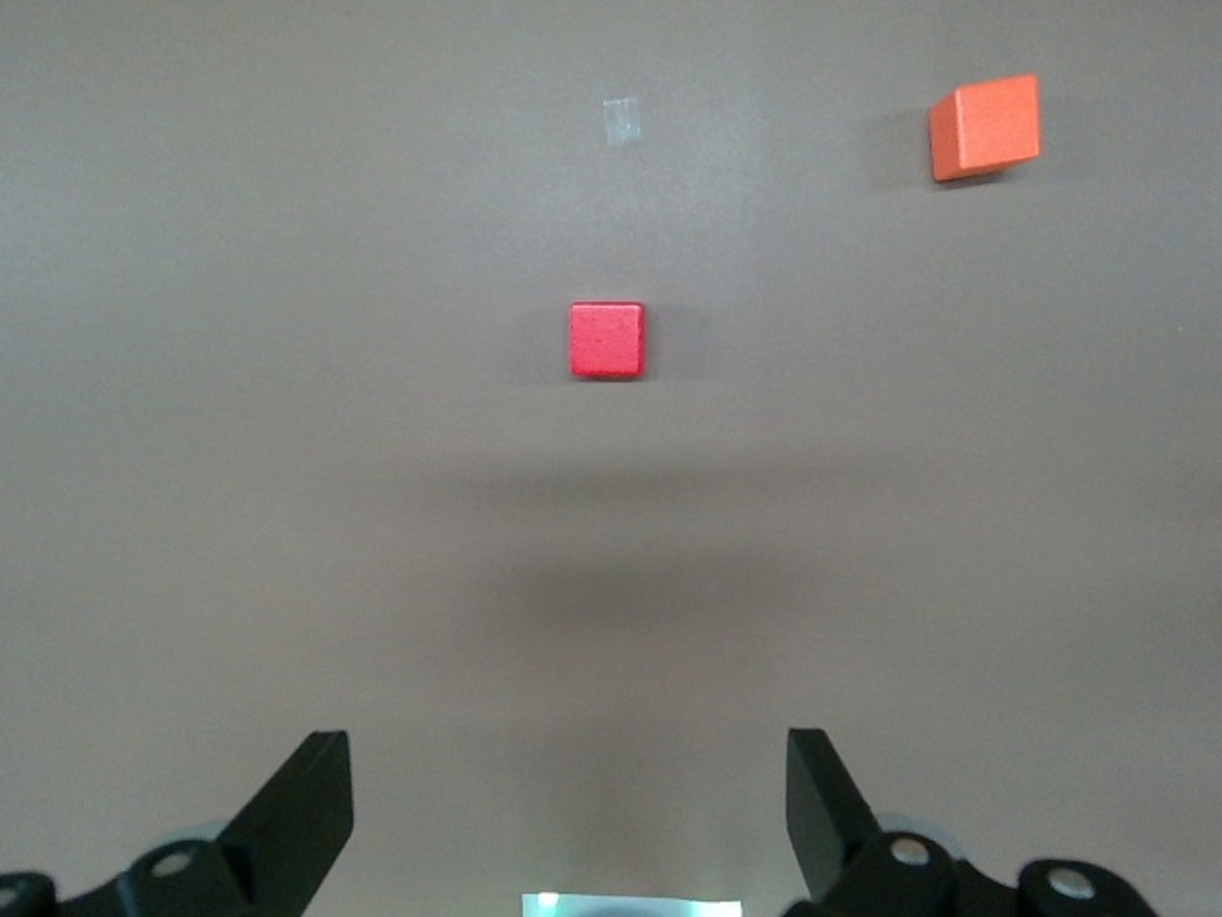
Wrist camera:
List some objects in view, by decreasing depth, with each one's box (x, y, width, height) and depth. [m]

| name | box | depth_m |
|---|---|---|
| clear tape piece | [603, 97, 39, 50] | 0.508 |
| red cube | [569, 302, 76, 76] | 0.508 |
| orange block | [928, 75, 113, 106] | 0.453 |

